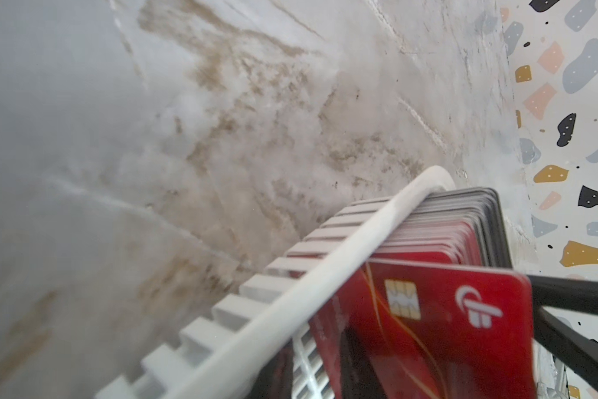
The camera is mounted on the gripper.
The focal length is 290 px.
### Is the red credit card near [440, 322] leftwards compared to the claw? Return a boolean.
false

